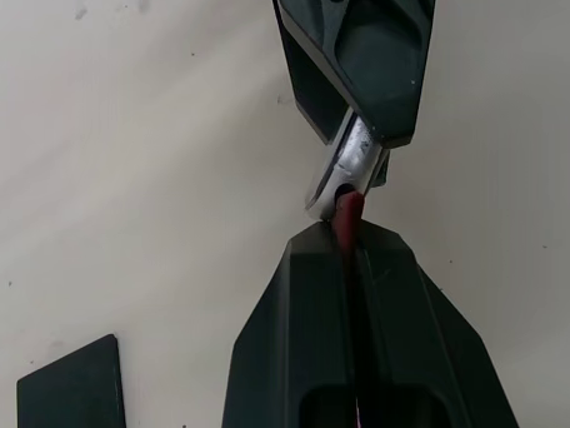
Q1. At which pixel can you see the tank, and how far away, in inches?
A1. Not visible

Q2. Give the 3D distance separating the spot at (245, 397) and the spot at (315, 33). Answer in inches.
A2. 2.2 in

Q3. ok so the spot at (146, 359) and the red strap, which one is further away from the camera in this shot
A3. The spot at (146, 359)

